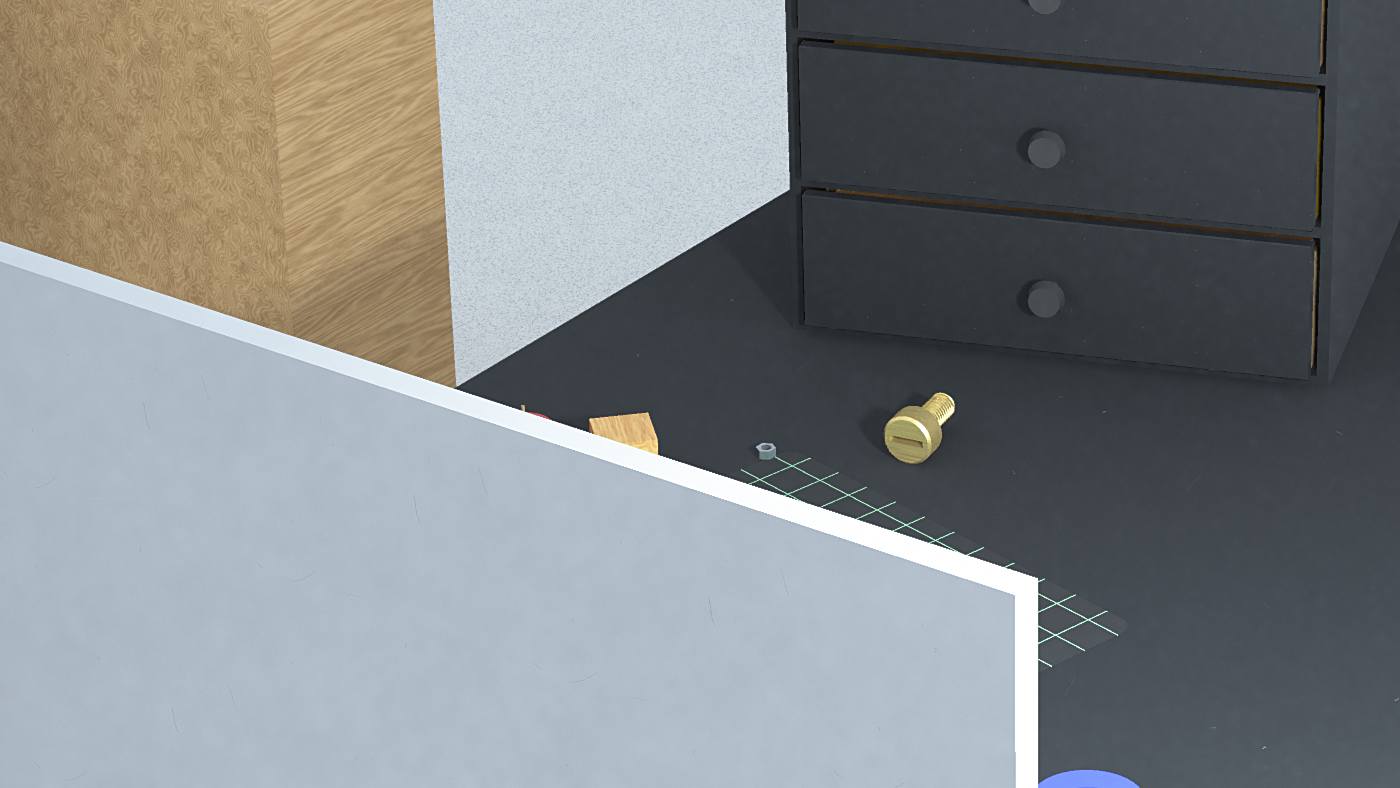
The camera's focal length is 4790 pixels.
depth from camera for the nut at 766,451
(Unit: feet) Leave out the unit. Answer: 11.3
Compute the depth of the spot at 603,628 in camera coordinates. (Unit: feet) Leave out the unit. Answer: 8.5
How distant is the bolt at 918,429 from the nut at 766,451? (Unit: feet) Leave out the unit. Answer: 0.4
